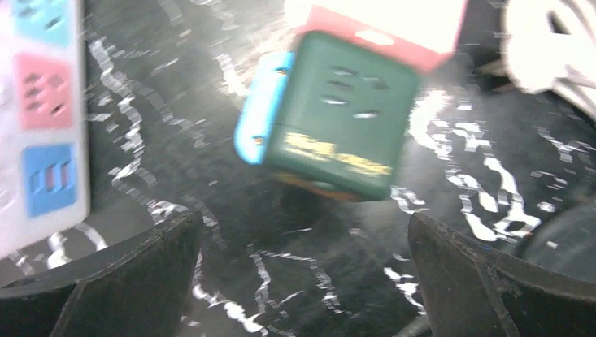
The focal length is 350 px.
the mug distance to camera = Not in the image.
green cube position in the image = 341,113
